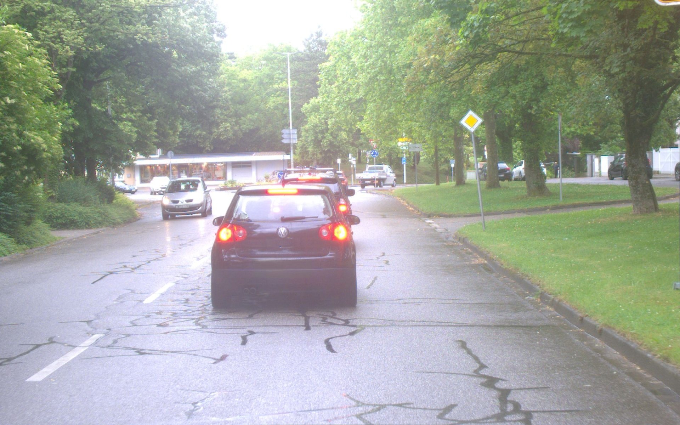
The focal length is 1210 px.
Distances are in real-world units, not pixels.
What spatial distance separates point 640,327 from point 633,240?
38.3 feet

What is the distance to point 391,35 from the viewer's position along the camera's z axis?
55.6 m

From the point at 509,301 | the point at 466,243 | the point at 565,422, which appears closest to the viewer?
the point at 565,422

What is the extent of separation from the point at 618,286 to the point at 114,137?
3461cm

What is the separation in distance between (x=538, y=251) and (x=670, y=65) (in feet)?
34.9

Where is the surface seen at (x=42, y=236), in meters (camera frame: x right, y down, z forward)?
(-7.52, 0.72, 30.90)

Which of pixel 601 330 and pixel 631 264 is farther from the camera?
pixel 631 264

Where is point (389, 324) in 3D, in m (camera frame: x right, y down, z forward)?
(0.54, 1.21, 12.69)

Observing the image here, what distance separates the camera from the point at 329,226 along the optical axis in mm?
13773

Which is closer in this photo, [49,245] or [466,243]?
[466,243]

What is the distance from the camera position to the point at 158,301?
15.3 meters

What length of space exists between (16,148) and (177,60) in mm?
19335

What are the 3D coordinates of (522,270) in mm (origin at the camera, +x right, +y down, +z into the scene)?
(2813, 936, 18443)

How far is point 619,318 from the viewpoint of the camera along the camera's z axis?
11.7 meters

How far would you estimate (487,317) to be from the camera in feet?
44.4

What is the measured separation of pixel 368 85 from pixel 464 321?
50.2 meters

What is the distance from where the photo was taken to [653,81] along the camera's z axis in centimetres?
2923

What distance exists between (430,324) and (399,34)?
4336 centimetres

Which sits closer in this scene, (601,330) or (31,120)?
(601,330)

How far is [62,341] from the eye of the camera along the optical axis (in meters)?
11.5

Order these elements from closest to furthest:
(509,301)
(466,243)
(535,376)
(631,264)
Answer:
(535,376), (509,301), (631,264), (466,243)

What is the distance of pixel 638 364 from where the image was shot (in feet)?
33.0

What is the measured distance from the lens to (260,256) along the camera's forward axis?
1360cm
